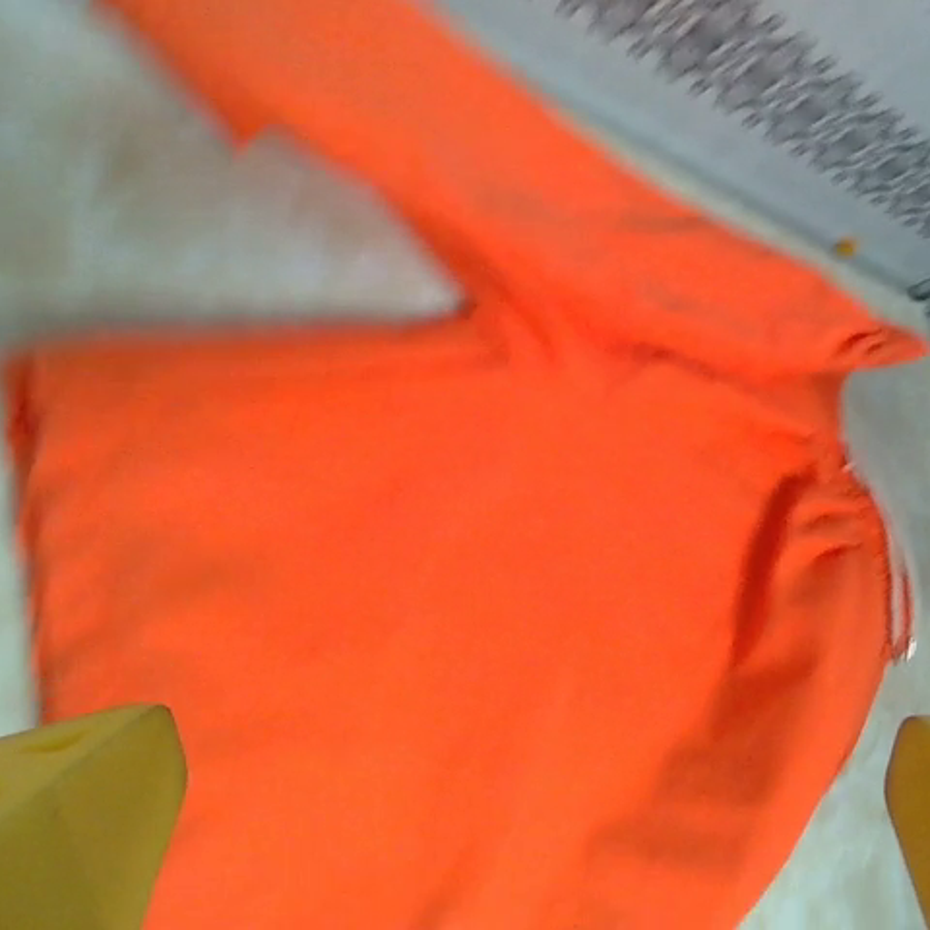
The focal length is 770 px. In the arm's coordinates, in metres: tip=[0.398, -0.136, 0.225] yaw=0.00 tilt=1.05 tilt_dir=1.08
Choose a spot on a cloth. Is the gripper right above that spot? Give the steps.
Cloth: at (500, 599)
Where the gripper would land: (140, 780)
Error right in the image ≈ 0.130 m
Error up in the image ≈ 0.077 m
Image right, in the arm's axes = (cos(yaw), sin(yaw)) = (cos(0.00), sin(0.00)) = (1.000, 0.000)
Image up, in the arm's axes = (-sin(yaw), cos(yaw)) = (0.000, 1.000)
Move = error right × image right + error up × image up = 0.130 × (1.000, 0.000) + 0.077 × (0.000, 1.000) = (0.130, 0.077) m
New position = tip + move = (0.398, -0.136) + (0.130, 0.077) = (0.528, -0.059) m
Distance to move = √(0.130² + 0.077²) = 0.151 m
Lined up (within 0.02 m)? 0.151 ≥ 0.02, so no
